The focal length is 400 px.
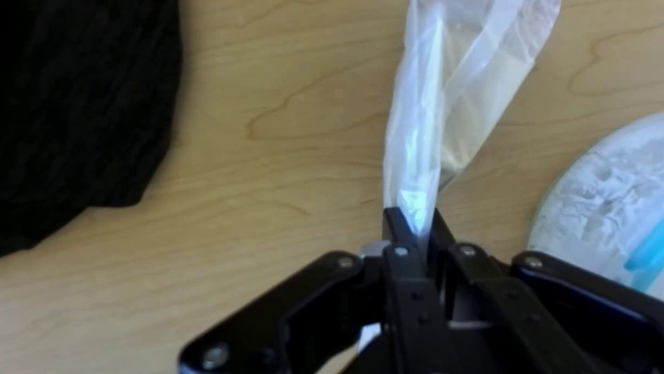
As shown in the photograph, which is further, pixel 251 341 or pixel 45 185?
pixel 45 185

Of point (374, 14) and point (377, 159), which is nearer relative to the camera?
point (374, 14)

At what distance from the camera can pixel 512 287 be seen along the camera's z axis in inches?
3.95

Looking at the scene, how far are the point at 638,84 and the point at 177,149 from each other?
0.22 m

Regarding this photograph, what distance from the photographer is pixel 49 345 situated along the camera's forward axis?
22.0cm

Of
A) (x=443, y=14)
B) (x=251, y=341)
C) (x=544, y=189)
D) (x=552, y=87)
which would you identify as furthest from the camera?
(x=544, y=189)

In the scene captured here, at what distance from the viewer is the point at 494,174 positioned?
0.21 metres

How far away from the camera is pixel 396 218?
155mm

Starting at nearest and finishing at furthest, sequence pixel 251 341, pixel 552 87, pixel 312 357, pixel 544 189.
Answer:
pixel 251 341, pixel 312 357, pixel 552 87, pixel 544 189

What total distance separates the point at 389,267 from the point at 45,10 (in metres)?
0.13

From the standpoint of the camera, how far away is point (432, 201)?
0.14 metres

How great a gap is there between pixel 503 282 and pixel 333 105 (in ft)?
0.37

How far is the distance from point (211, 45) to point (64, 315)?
0.16 m

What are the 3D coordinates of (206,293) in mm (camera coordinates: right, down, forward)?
(-68, 58, 218)

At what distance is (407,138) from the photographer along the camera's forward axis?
0.486ft

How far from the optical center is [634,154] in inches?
6.72

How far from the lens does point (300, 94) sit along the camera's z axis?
0.594ft

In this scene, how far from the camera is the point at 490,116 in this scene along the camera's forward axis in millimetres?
148

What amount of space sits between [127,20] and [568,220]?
0.20 metres

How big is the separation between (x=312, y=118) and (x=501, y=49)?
0.08m

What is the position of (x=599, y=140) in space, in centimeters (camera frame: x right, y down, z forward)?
(13.8, -2.4, 20.5)

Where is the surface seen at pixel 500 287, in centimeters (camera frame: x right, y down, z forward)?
(4.3, 2.6, 10.0)
